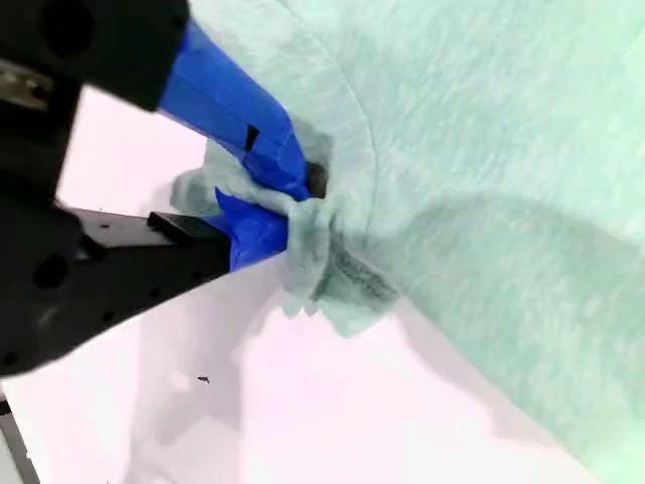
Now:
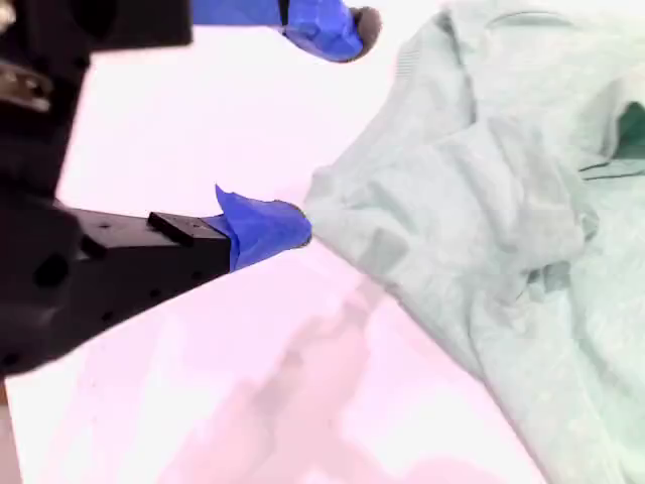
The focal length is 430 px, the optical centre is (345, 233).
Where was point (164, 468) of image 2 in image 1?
[122, 358]
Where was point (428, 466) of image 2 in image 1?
[434, 378]
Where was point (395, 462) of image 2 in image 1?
[387, 369]
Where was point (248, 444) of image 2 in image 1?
[203, 337]
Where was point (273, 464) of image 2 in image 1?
[235, 361]
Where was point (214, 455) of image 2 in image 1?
[169, 347]
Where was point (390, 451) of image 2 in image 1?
[379, 355]
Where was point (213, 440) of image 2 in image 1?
[164, 330]
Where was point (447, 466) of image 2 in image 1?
[463, 380]
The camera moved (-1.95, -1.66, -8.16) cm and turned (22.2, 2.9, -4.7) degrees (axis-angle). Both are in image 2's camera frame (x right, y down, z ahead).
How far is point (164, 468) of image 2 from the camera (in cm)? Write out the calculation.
In image 1: (122, 358)
Lens distortion: too large to triangulate
Estimated depth ≈ 23.7 cm
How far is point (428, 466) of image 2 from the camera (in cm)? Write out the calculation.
In image 1: (434, 378)
Lens distortion: too large to triangulate
Estimated depth ≈ 17.2 cm
